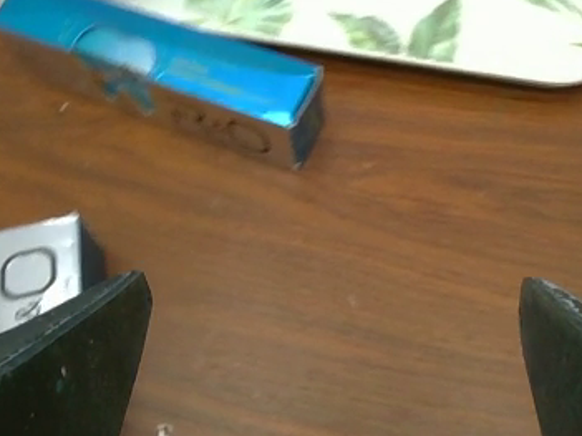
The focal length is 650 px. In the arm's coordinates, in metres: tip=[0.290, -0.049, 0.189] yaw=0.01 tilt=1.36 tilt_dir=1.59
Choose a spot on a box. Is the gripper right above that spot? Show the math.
Box: at (247, 96)
Spot straight below the gripper: (354, 426)
Offset right in the picture ≈ -0.054 m
Offset up in the picture ≈ 0.152 m
Picture right, in the arm's axes = (cos(yaw), sin(yaw)) = (cos(0.01), sin(0.01)) = (1.000, 0.010)
Picture up, in the arm's axes = (-sin(yaw), cos(yaw)) = (-0.010, 1.000)
Move = offset right · picture right + offset up · picture up = -0.054 · (1.000, 0.010) + 0.152 · (-0.010, 1.000) = (-0.056, 0.151) m
Target = tip + move = (0.290, -0.049) + (-0.056, 0.151) = (0.234, 0.102) m
Distance to move = √((-0.056)² + 0.151²) = 0.161 m
Lined up (within 0.02 m)? 0.161 ≥ 0.02, so no
